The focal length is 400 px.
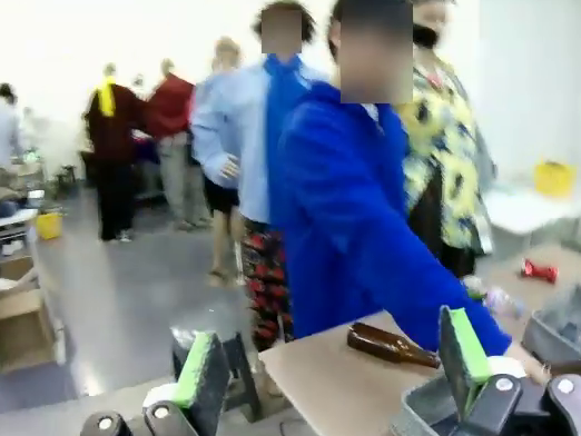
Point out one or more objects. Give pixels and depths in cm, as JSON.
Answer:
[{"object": "red can", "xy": [539, 273], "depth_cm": 102.3}]

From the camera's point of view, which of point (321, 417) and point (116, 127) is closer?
point (321, 417)

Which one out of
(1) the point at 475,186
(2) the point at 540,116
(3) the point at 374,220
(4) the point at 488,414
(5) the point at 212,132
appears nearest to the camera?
(4) the point at 488,414

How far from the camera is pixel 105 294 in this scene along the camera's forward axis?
2564mm

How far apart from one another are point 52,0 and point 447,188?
383.3cm

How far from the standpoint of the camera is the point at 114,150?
9.897 feet

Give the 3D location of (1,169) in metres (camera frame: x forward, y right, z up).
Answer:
(1.436, -1.259, 0.213)

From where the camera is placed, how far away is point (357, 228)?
1.972 ft

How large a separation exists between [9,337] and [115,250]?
1669 millimetres

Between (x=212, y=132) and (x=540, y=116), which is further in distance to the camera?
(x=540, y=116)

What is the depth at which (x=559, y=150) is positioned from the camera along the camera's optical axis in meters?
2.833

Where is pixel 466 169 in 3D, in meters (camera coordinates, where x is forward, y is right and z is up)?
(1.219, 0.570, 0.159)

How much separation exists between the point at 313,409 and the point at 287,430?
110.8cm

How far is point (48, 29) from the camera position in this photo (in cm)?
306.3

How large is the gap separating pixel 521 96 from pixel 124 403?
9.771 ft

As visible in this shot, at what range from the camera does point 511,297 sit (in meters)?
0.955

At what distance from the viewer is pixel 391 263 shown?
55.8 cm

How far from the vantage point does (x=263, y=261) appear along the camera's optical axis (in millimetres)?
1513
